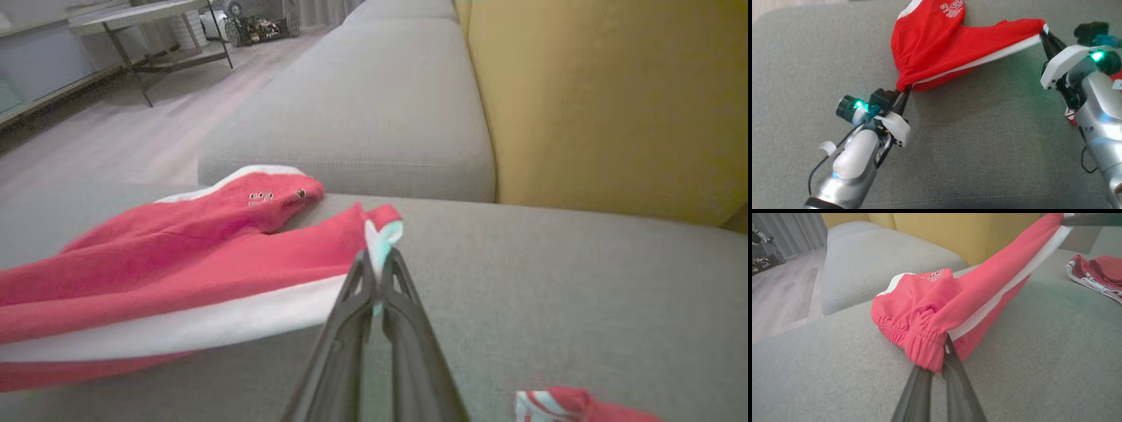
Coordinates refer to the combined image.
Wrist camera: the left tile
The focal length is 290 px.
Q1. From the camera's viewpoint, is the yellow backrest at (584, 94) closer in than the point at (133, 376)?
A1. No

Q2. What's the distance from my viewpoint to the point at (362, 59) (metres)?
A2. 0.752 m

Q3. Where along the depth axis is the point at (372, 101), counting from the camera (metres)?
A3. 0.558 m

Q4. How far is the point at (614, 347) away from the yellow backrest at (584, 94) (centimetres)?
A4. 26.0 cm

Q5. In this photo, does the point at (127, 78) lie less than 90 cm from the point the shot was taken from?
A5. No

